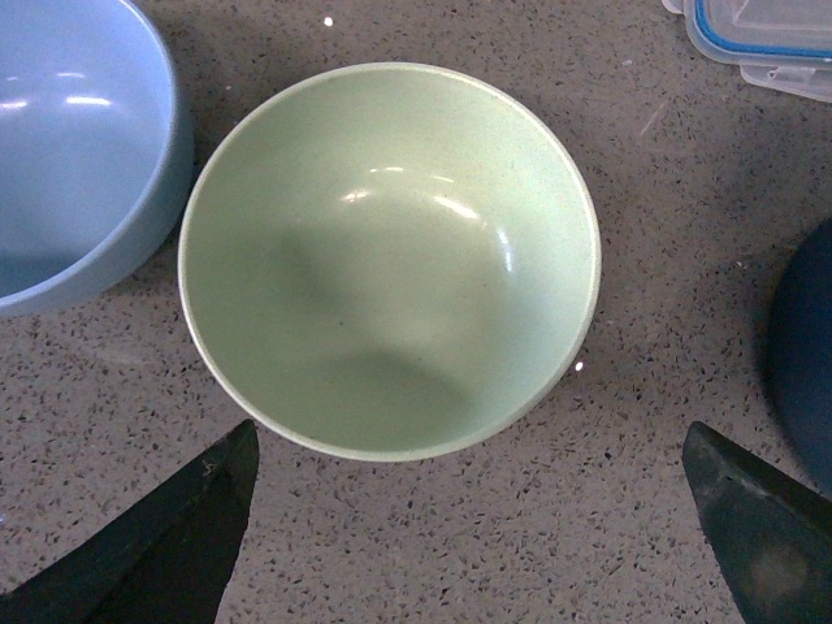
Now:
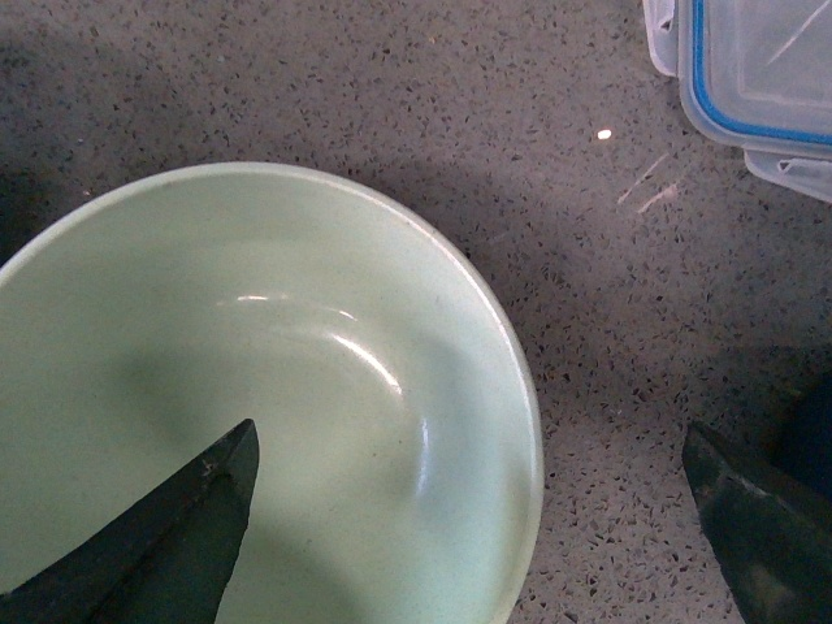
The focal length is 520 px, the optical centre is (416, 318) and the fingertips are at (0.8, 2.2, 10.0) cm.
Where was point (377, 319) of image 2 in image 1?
[470, 181]
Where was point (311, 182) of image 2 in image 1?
[421, 73]
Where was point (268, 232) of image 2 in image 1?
[387, 117]
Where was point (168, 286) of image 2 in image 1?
[314, 167]
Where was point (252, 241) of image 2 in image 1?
[376, 125]
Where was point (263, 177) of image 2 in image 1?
[386, 73]
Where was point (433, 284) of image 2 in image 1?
[516, 147]
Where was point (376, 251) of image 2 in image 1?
[470, 125]
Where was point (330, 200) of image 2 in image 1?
[435, 86]
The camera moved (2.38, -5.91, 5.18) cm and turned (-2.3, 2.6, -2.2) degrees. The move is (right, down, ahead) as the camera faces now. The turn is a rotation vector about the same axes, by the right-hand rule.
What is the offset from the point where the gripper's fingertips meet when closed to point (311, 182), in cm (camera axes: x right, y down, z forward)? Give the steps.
In image 1: (421, 73)
Lens distortion: small
Corrected for the turn = (421, 73) rotated by (2.3, -2.6, 2.2) degrees = (407, 47)
Shift in y = 47 - 182 = -135 px
Pixels from centre = 47 - 318 = -271 px
Depth = (focal length · move down - pixels from centre · move ahead) / shift = (520 · (-5.91) - (-271) · 5.18) / (-135) = (-3073.2 - (-1403.78)) / (-135) = -1669.42 / (-135) = 12.4 cm
Right of the camera = (x - centre x) · depth / focal length = (311 - 416) · 12.4 / 520 = -2.5 cm
Down from the camera = (y - centre y) · depth / focal length = (182 - 318) · 12.4 / 520 = -3.2 cm
From the fingertips = (right, down, depth) - fingertips = (-2.5, -3.2, 12.4) - (0.8, 2.2, 10.0) = (-3.3, -5.4, 2.4) cm
If I closed now, would that point be between the fingertips? no
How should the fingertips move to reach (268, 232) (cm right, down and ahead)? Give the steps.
In image 1: (387, 117)
Lens distortion: small
Corrected for the turn = (387, 117) rotated by (2.3, -2.6, 2.2) degrees = (371, 90)
Shift in y = 90 - 232 = -142 px
Pixels from centre = 90 - 318 = -228 px
Depth = (focal length · move down - pixels from centre · move ahead) / shift = (520 · (-5.91) - (-228) · 5.18) / (-142) = (-3073.2 - (-1181.04)) / (-142) = -1892.16 / (-142) = 13.3 cm
Right of the camera = (x - centre x) · depth / focal length = (268 - 416) · 13.3 / 520 = -3.8 cm
Down from the camera = (y - centre y) · depth / focal length = (232 - 318) · 13.3 / 520 = -2.2 cm
From the fingertips = (right, down, depth) - fingertips = (-3.8, -2.2, 13.3) - (0.8, 2.2, 10.0) = (-4.6, -4.4, 3.3) cm
If I closed now, would that point be between the fingertips? no
